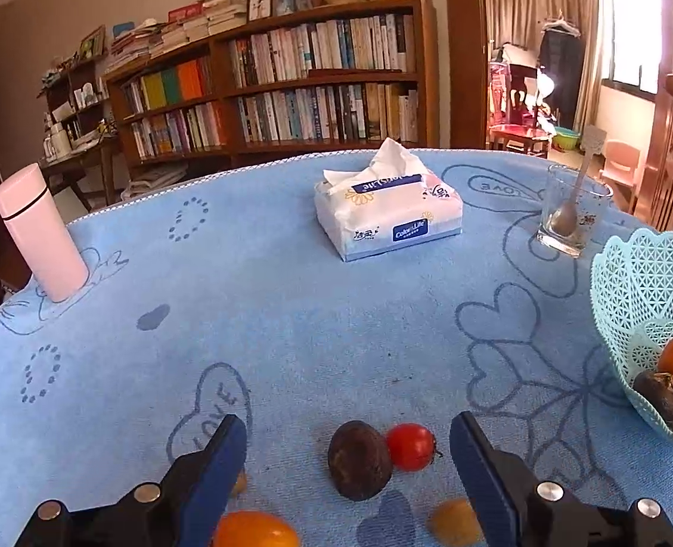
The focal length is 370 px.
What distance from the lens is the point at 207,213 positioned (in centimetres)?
42.2

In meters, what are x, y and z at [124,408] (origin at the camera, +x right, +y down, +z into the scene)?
(-0.154, 0.091, 0.219)

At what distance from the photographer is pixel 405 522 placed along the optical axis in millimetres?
151

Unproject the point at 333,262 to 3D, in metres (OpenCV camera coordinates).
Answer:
(-0.003, -0.010, 0.331)

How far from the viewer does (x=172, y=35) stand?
1236mm

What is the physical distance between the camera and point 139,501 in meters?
0.063

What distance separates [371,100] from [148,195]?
96.5cm

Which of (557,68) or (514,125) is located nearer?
(514,125)

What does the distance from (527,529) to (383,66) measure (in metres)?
1.307

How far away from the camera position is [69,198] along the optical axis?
2.410m

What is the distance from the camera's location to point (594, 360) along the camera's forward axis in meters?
0.214

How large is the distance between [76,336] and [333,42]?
1240 mm

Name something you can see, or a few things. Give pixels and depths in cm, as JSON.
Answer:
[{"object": "spoon", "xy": [565, 216], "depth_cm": 30.7}, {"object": "tissue pack", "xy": [389, 216], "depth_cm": 31.9}, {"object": "red tomato", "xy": [411, 446], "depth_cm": 16.7}, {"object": "dark passion fruit", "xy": [359, 468], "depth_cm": 15.5}, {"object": "pink bottle", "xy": [42, 232], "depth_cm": 30.3}, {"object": "orange oval fruit", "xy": [255, 544], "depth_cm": 12.3}]

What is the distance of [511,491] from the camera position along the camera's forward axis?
0.067m

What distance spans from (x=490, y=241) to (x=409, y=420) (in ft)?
0.700

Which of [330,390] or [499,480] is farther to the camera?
[330,390]

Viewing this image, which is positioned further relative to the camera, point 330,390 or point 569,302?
point 569,302

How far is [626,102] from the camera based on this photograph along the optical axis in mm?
2458
